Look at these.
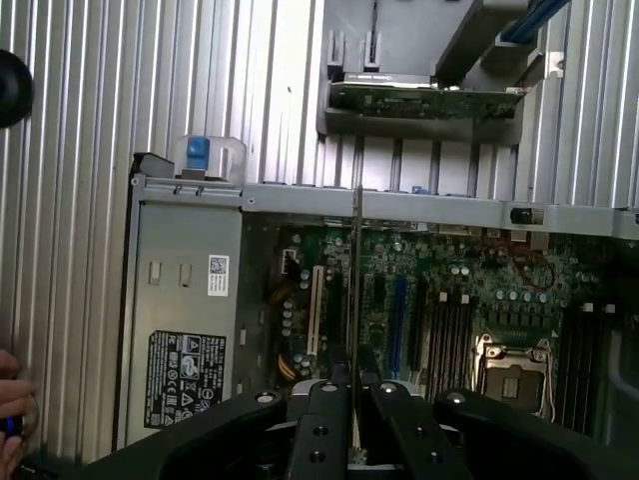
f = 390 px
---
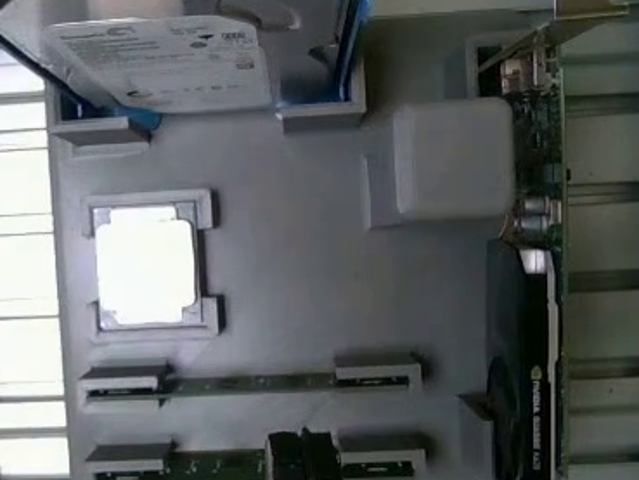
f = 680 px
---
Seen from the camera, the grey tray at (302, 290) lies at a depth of twelve inches.
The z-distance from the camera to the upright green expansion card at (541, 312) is nine inches.
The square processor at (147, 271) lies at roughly eleven inches from the camera.
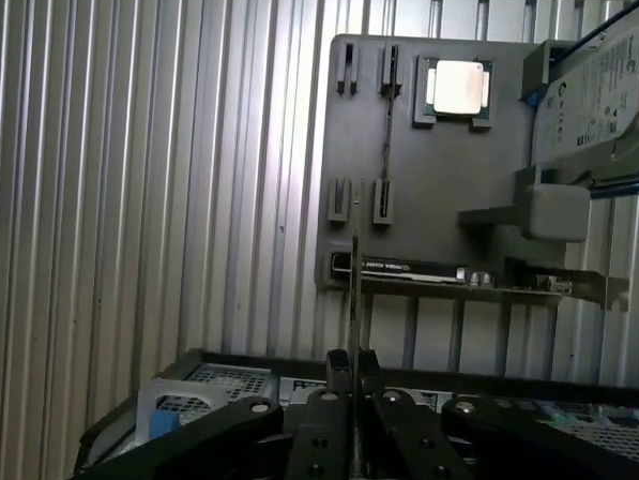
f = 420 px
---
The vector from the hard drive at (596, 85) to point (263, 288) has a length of eleven inches.
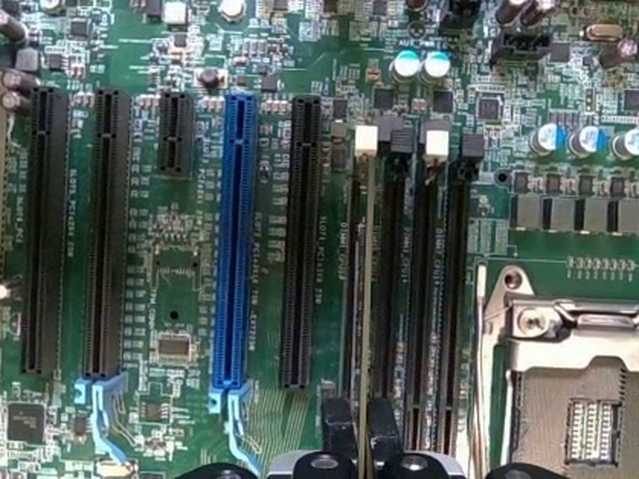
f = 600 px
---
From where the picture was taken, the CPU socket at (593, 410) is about seven inches away.
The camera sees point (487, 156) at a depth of eight inches.
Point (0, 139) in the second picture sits twelve inches from the camera.
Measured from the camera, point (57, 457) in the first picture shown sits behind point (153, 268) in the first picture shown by seven inches.
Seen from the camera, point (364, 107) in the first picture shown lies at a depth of fourteen inches.
